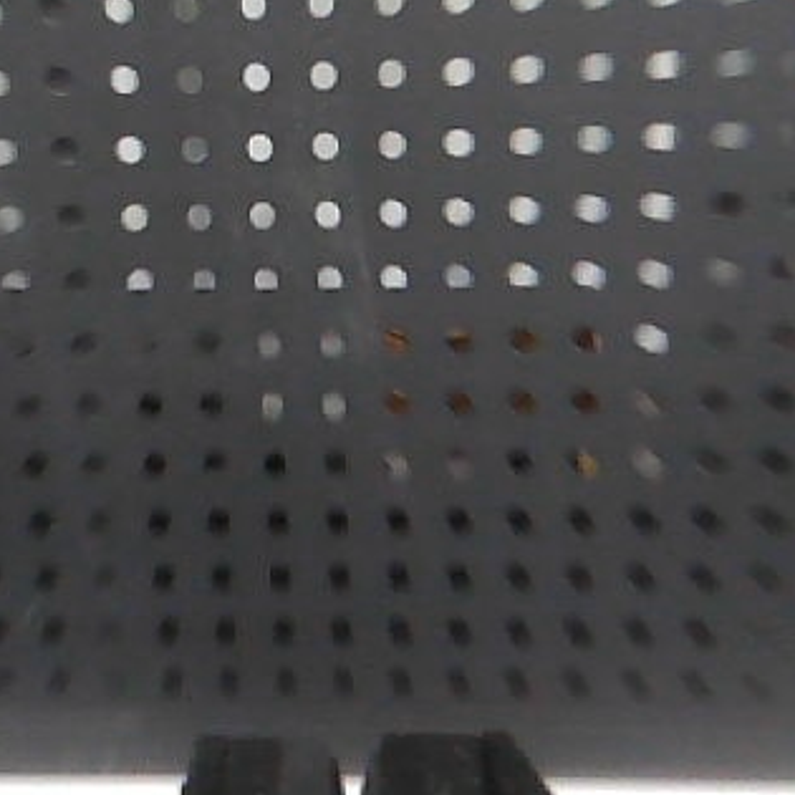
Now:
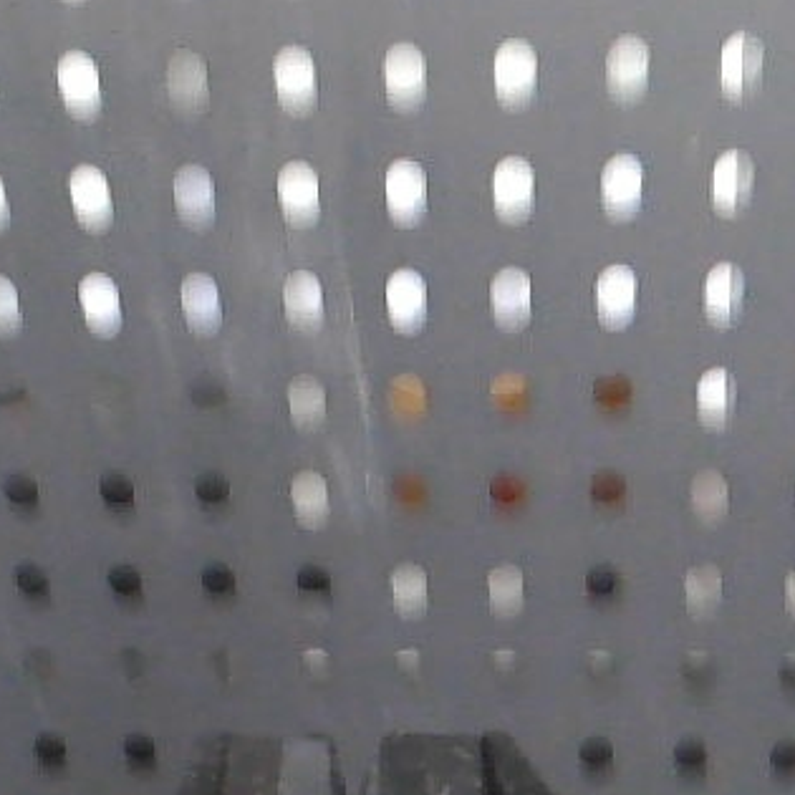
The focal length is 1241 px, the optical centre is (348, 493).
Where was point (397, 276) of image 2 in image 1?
[388, 206]
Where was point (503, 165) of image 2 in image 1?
[454, 137]
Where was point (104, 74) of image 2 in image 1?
[208, 76]
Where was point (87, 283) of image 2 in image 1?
[192, 210]
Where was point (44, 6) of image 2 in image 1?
[172, 36]
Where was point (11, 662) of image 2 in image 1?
[134, 462]
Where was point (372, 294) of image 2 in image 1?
[372, 218]
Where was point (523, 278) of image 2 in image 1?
[467, 208]
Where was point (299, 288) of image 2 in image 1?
[326, 214]
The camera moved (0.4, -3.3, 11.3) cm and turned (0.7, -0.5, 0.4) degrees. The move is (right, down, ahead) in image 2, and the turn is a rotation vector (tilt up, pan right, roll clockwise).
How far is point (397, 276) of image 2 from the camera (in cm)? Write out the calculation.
Match in image 1: (388, 206)
Lens distortion: small
Corrected for the turn = (388, 206) rotated by (-0.7, 0.5, -0.4) degrees = (397, 222)
Disparity in y = 222 − 276 = -54 px
Pixels from centre = 222 − 493 = -271 px
Depth = (focal length × move down − pixels from centre × move ahead) ÷ disparity = (1241 × (-3.3) − (-271) × 11.3) ÷ (-54) = (-4095.3 − (-3062.3)) ÷ (-54) = -1033 ÷ (-54) = 19.1 cm
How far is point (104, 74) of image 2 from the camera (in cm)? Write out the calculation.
Match in image 1: (208, 76)
Lens distortion: small
Corrected for the turn = (208, 76) rotated by (-0.7, 0.5, -0.4) degrees = (217, 94)
Disparity in x = 217 − 104 = 113 px
Pixels from centre = 217 − 348 = -131 px
Depth = (focal length × move right − pixels from centre × move ahead) ÷ disparity = (1241 × 0.4 − (-131) × 11.3) ÷ 113 = (496.4 − (-1480.3)) ÷ 113 = 1976.7 ÷ 113 = 17.5 cm
